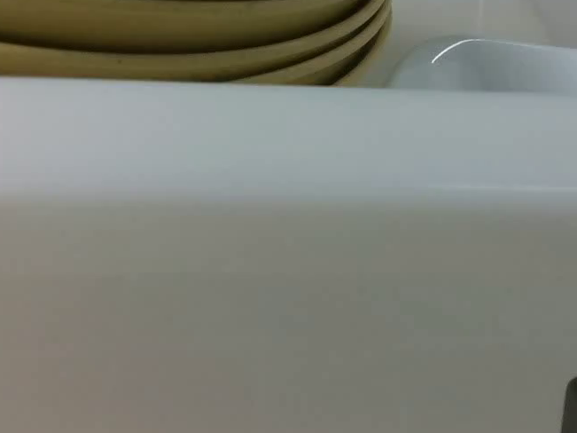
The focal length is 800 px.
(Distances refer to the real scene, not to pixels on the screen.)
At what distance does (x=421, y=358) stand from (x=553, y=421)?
55mm

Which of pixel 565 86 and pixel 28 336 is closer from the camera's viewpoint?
pixel 28 336

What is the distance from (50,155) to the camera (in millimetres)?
152

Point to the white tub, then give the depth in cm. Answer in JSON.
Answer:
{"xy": [293, 302], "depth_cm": 17.9}

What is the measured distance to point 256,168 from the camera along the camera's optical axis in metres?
0.15

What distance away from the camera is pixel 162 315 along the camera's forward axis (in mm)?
179

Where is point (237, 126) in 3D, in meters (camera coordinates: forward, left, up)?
(0.162, 0.010, 0.018)

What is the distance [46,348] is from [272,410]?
63 mm

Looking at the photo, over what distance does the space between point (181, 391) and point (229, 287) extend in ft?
0.15

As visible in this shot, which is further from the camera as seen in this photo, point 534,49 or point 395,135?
point 534,49

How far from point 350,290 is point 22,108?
77mm

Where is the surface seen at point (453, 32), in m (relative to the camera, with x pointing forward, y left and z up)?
(0.483, -0.100, 0.111)

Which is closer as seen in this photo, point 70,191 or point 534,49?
point 70,191

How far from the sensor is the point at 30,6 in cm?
21.4

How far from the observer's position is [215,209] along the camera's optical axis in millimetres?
153

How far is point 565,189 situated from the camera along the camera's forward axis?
0.15 metres

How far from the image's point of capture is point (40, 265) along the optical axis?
0.16 meters

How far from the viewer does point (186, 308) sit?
0.18m
